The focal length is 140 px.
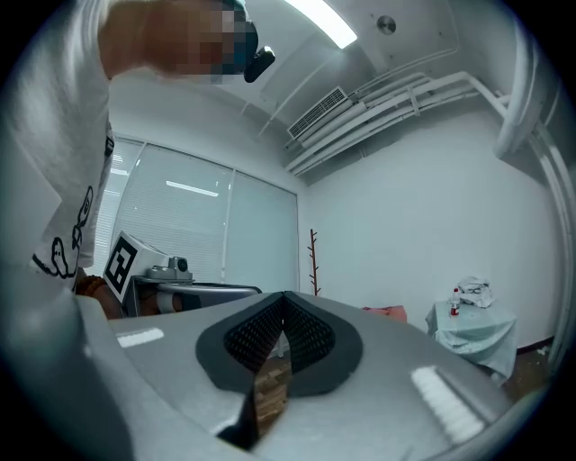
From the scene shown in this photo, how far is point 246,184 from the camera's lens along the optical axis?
5.218ft

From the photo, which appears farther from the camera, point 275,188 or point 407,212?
point 275,188

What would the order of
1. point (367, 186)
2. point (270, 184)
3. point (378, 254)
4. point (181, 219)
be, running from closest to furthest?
point (181, 219) → point (378, 254) → point (367, 186) → point (270, 184)

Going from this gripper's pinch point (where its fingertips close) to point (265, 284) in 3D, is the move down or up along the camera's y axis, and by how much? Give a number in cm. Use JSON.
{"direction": "down", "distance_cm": 59.8}

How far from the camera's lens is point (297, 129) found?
1498 mm

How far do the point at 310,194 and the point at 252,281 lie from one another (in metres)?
1.649

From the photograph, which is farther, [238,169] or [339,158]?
[339,158]

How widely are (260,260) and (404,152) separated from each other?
7.062 feet

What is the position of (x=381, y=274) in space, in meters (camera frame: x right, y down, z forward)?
(1.036, 0.500, 1.291)

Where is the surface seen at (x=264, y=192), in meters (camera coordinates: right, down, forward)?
(-0.304, -0.483, 1.748)

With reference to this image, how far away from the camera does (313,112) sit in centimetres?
128.4

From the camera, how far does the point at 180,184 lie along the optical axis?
1.101 meters

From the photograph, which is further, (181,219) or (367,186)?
(367,186)

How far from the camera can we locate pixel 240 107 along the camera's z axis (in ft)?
5.425

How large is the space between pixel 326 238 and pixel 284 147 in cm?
164.5

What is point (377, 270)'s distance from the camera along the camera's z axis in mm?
1329

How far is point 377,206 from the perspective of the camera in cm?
142.7

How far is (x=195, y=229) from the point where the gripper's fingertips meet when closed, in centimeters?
135.9

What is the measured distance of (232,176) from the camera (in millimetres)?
1482

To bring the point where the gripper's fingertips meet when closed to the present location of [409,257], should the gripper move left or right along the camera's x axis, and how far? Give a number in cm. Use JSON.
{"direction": "right", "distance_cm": 125.1}

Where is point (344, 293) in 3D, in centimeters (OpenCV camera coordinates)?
(73.1, 82.4, 158.0)

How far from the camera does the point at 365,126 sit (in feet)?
4.070

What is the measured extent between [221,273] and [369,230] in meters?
1.692

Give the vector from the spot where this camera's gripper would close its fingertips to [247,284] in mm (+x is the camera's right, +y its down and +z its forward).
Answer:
(-431, 559, 1286)

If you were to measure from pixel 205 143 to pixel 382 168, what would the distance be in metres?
2.158

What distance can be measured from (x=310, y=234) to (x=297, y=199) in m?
0.597

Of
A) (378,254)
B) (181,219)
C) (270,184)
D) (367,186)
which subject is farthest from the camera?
(270,184)
